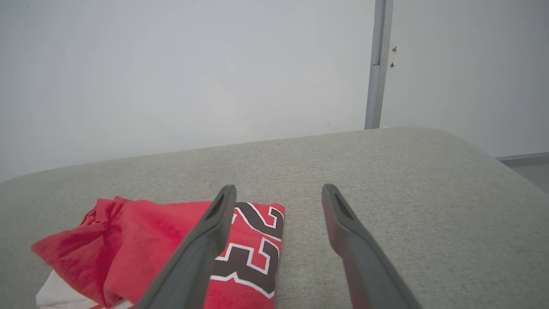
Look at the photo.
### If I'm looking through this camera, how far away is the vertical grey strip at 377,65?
20.9 inches

